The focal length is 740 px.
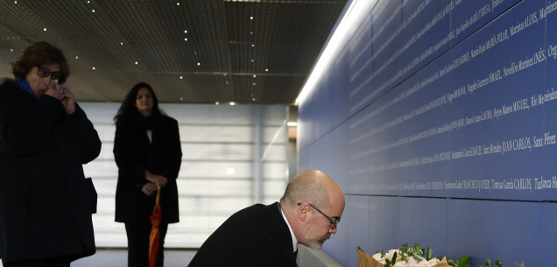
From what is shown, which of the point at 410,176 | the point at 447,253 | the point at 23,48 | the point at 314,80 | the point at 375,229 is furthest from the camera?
the point at 314,80

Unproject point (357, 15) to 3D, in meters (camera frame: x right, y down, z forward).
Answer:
(0.68, -1.02, 6.39)

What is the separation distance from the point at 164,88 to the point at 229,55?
3242mm

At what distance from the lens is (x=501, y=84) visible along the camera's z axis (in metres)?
2.68

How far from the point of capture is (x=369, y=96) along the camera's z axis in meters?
5.66

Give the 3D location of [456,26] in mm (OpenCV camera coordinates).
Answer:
(790, -474, 3270)

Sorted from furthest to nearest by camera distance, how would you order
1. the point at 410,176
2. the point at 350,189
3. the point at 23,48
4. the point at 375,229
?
1. the point at 23,48
2. the point at 350,189
3. the point at 375,229
4. the point at 410,176

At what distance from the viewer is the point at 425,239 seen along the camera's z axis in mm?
3887

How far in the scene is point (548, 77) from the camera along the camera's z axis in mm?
2252

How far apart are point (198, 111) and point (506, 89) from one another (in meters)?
11.9

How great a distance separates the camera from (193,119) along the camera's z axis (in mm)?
14296

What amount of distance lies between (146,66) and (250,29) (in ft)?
9.19

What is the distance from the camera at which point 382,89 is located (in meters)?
5.08

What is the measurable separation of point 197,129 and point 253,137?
3.59 feet

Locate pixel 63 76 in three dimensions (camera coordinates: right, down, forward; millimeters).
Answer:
(-923, -244, 3208)

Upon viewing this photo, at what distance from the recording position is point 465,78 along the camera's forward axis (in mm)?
3126

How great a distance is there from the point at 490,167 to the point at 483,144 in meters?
0.11

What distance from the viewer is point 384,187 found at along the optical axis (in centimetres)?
499

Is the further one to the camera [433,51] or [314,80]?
[314,80]

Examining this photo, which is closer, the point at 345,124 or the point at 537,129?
the point at 537,129

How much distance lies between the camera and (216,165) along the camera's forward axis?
14.3 meters

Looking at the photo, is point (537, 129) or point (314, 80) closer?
point (537, 129)

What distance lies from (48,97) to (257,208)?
1113 mm
